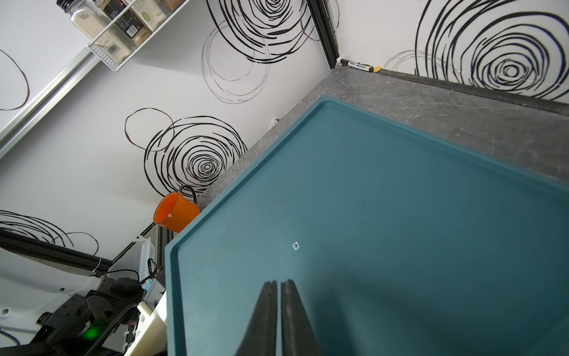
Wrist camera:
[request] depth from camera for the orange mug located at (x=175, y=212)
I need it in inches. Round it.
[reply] About 20 inches
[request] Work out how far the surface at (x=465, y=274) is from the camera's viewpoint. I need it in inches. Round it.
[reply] About 3 inches
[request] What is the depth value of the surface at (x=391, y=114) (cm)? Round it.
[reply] About 42 centimeters
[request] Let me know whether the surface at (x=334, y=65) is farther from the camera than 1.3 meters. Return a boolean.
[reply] False
